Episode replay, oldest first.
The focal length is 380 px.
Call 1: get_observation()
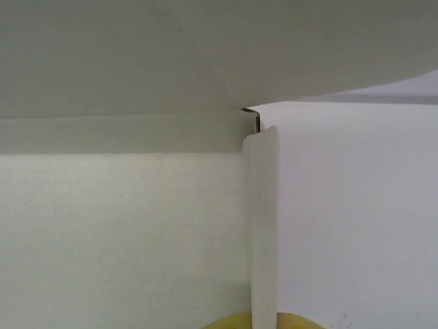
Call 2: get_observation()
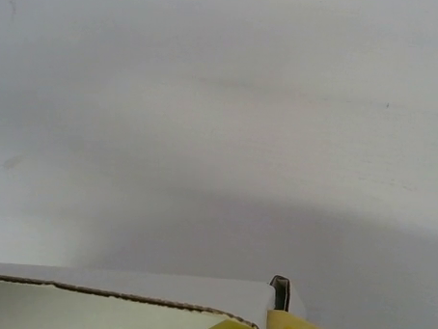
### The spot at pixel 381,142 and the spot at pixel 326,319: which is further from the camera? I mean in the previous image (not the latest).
The spot at pixel 381,142.

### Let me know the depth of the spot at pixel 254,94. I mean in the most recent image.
288mm.

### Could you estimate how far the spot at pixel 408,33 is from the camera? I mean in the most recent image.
286mm.

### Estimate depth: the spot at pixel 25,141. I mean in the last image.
318mm.

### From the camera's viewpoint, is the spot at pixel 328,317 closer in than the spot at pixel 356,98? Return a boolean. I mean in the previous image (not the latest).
True

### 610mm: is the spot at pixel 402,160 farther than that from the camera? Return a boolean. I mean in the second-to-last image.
False

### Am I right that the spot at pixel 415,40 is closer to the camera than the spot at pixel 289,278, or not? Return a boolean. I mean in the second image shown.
False

